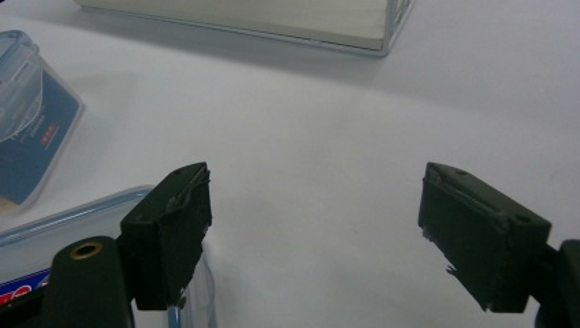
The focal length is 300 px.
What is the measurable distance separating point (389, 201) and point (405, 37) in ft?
0.492

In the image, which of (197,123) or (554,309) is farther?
(197,123)

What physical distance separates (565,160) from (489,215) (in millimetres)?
148

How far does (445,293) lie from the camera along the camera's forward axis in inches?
5.50

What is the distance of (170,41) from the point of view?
0.987 ft

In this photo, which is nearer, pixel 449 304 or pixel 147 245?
pixel 147 245

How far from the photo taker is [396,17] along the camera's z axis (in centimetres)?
22.7

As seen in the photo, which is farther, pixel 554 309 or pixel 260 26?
pixel 260 26

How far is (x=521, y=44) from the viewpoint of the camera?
218 mm

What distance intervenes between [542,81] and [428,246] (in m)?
0.146

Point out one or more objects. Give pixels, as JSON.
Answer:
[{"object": "small container", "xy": [82, 208]}]

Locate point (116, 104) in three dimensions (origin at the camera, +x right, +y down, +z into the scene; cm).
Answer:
(-15.2, -5.2, 26.0)

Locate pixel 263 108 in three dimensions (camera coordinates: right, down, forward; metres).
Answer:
(-0.020, -0.042, 0.225)

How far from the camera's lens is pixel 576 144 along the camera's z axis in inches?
6.70

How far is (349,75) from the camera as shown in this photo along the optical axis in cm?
23.0

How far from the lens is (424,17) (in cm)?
25.4

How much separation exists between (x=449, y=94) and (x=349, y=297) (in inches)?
5.95

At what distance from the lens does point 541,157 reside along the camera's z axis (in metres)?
0.169
